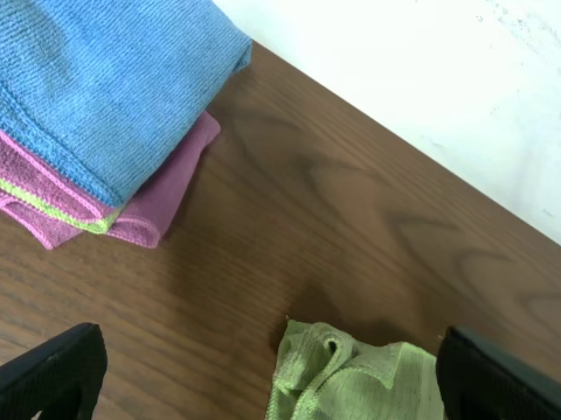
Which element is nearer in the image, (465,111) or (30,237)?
(30,237)

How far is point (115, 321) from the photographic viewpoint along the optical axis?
254 millimetres

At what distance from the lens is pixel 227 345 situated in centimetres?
28.2

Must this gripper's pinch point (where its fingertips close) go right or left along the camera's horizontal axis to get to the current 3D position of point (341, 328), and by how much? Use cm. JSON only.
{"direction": "right", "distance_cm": 5.7}

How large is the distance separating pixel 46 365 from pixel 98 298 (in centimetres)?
20.2

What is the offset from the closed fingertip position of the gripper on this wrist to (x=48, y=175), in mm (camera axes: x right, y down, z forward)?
(-124, -53, 109)

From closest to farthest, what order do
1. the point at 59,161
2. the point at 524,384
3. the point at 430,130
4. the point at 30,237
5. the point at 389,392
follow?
1. the point at 524,384
2. the point at 59,161
3. the point at 30,237
4. the point at 389,392
5. the point at 430,130

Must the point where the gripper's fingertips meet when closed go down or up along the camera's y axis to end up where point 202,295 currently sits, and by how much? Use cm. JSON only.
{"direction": "down", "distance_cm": 3.1}

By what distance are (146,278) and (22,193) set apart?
98 mm

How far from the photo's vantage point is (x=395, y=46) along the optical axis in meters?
0.373

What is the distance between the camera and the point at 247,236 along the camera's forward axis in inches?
12.41

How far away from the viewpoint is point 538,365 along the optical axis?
423 millimetres

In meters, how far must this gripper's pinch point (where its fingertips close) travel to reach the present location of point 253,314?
0.210

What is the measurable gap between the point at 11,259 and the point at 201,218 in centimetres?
13.1

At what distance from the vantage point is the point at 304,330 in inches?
11.67

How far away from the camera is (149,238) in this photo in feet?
0.819

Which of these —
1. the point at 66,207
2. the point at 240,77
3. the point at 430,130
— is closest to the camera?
the point at 66,207

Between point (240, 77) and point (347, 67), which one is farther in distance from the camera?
point (347, 67)

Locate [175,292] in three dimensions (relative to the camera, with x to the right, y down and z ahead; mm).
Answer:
(-77, 61, 277)

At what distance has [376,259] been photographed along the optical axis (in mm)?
368

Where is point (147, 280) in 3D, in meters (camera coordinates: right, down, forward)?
(-0.096, 0.051, 0.271)

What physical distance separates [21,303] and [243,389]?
16.2 centimetres

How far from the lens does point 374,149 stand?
410 millimetres

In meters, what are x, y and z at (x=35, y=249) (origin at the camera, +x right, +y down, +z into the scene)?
(-0.163, 0.026, 0.245)

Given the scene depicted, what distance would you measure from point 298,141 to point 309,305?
0.154 meters

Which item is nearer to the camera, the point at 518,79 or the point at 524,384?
the point at 524,384

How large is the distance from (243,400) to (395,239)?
0.211 metres
